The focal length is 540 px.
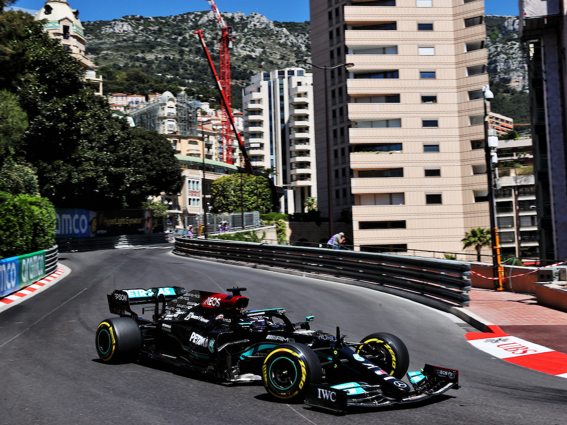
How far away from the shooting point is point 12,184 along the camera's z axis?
3592 centimetres

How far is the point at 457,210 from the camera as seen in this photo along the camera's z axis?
50.6 m

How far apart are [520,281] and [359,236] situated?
3239 centimetres

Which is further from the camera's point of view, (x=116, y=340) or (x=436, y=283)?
(x=436, y=283)

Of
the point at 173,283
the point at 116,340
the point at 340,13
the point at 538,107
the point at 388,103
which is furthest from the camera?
the point at 340,13

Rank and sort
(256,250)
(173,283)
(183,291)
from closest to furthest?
(183,291)
(173,283)
(256,250)

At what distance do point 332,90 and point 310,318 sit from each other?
71168mm

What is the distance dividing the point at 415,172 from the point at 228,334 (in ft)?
149

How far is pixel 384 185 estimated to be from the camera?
4985cm

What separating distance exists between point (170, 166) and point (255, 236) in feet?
90.5

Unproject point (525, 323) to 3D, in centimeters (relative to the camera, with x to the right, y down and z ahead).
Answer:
(533, 243, 1177)

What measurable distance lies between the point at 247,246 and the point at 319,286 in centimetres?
998

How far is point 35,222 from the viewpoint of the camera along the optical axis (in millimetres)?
23805

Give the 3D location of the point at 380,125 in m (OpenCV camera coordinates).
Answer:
(9.15, -8.16, 50.64)

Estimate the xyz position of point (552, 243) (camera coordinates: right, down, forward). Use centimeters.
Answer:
(1756, 202, 3497)

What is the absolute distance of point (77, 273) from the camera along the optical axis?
24026mm

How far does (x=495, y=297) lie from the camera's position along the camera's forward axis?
16.0 meters

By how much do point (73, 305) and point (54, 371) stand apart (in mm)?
6909

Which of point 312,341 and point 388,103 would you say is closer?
point 312,341

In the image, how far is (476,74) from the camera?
50.9 m

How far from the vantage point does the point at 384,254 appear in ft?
58.1

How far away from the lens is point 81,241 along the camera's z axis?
46004 millimetres

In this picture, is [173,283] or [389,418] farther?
[173,283]
